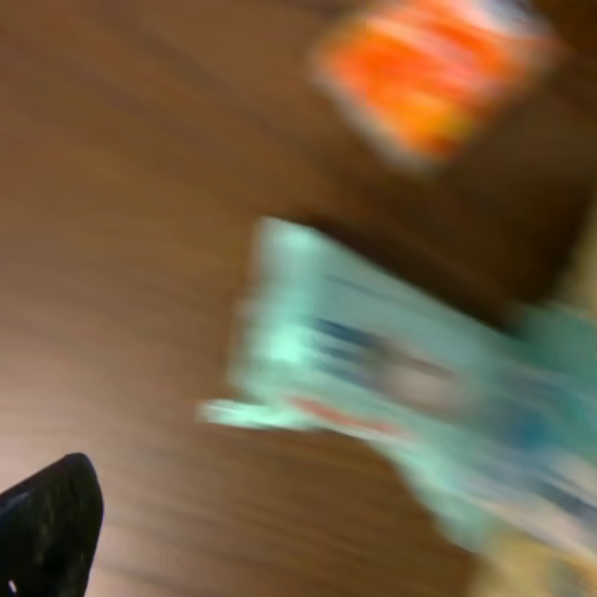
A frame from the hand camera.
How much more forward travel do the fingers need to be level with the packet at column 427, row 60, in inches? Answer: 6.4 in
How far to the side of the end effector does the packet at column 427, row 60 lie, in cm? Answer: 2.5 cm right
